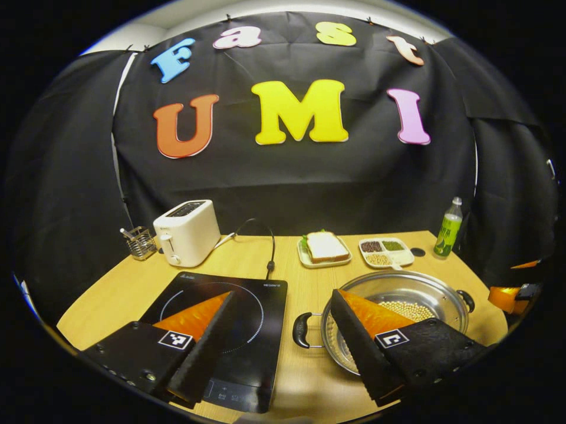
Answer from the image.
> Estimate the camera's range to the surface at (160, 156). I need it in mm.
656
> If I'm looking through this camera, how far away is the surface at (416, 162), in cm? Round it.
62
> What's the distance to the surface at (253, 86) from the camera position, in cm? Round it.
57
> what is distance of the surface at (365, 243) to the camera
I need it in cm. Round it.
53
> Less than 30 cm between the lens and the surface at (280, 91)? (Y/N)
N
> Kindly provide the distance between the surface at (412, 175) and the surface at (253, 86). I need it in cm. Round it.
76
